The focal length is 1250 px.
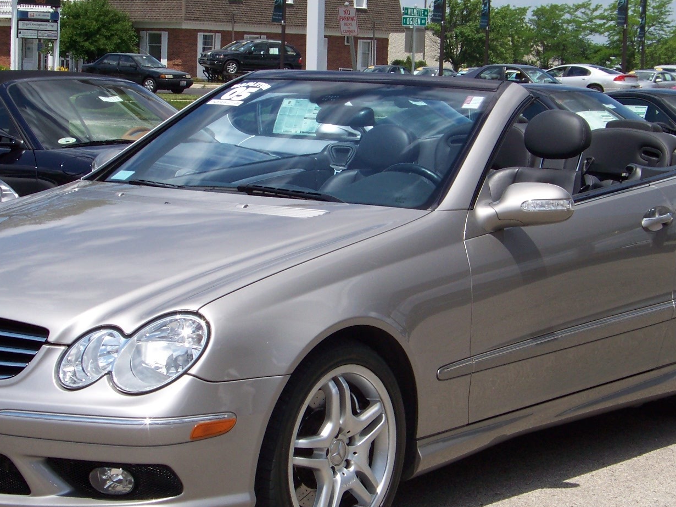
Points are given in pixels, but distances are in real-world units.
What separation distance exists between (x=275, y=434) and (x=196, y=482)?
0.89ft

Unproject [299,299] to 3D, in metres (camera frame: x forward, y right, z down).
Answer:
(3.51, -0.11, 0.13)

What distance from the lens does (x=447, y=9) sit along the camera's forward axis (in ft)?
250

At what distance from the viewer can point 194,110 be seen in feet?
17.0

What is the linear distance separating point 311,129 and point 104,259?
1.30 meters

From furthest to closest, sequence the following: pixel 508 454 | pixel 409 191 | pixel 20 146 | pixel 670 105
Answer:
pixel 670 105 > pixel 20 146 > pixel 508 454 > pixel 409 191

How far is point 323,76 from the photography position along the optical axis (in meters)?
5.06

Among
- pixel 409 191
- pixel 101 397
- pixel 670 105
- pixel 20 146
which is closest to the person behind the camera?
pixel 101 397

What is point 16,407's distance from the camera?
325 centimetres

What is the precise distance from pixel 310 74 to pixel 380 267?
156cm

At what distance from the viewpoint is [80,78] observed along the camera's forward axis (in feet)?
29.6

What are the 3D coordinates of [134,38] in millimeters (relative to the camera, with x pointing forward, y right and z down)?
(64509, -10548, -11143)

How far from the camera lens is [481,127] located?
14.7 feet

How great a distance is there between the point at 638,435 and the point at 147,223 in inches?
101

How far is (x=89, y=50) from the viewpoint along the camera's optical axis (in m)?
63.2

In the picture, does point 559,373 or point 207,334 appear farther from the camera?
point 559,373

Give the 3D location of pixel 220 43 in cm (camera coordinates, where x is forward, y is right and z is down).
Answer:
(6842, -645, -1150)

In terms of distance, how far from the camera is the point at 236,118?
16.3 feet

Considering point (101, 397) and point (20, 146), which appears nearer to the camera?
point (101, 397)

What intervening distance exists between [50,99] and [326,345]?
18.0 feet

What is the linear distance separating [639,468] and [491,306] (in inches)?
47.6

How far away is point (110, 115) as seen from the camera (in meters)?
8.72
